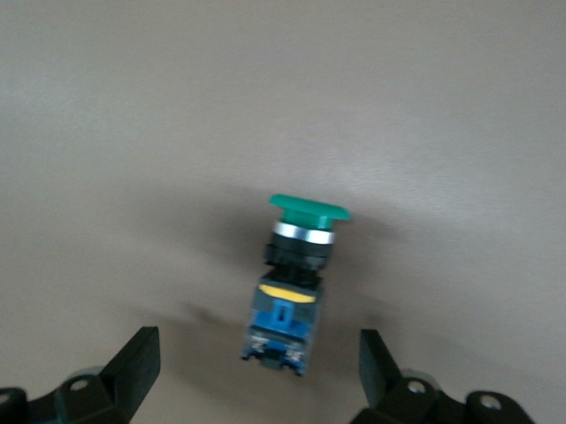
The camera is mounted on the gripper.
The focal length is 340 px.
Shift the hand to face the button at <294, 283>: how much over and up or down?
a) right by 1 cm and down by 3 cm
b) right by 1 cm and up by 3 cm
b) right by 1 cm and up by 3 cm

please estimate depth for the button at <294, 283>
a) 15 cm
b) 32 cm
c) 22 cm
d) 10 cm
a) 15 cm

